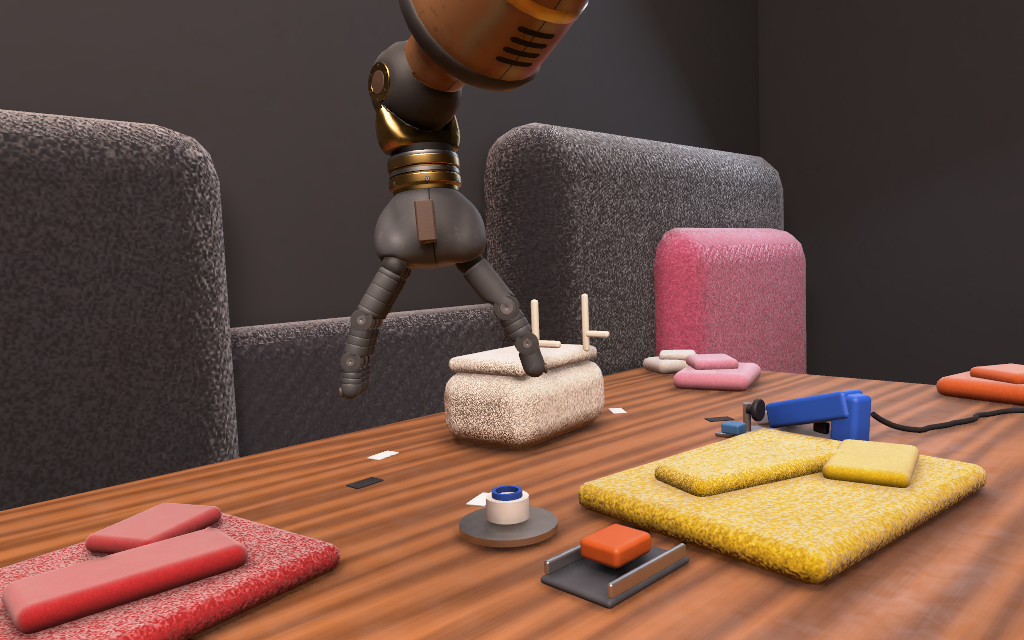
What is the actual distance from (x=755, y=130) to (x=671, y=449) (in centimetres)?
233.5

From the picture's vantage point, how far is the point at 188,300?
1.323 meters

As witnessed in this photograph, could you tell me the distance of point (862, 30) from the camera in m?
2.860

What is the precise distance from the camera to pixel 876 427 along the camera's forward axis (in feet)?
4.336

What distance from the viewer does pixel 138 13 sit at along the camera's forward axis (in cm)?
140.6

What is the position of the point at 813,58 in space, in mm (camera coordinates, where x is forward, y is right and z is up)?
(3002, 1241, 1077)

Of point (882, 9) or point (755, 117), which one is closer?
point (882, 9)

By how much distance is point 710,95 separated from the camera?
2.894m

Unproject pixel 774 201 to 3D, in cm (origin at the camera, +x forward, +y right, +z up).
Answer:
(276.7, 99.6, 45.0)

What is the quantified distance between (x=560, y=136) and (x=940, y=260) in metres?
1.689

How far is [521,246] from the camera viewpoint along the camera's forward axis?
1935 mm

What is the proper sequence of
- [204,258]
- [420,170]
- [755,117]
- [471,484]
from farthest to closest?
[755,117] > [204,258] > [471,484] > [420,170]

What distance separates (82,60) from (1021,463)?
67.28 inches

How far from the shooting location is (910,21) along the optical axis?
2.739 m

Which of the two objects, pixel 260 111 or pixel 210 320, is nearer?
pixel 210 320

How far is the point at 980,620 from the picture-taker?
633 mm

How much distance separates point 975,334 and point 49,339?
287.0 centimetres

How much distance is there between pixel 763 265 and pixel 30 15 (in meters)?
2.096

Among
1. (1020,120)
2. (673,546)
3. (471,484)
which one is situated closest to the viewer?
(673,546)

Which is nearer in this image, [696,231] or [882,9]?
[696,231]

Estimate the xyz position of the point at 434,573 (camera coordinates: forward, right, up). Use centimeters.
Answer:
(77.4, -8.2, -26.9)

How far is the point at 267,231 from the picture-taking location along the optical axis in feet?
5.264

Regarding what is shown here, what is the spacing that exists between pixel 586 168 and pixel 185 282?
108.9 cm
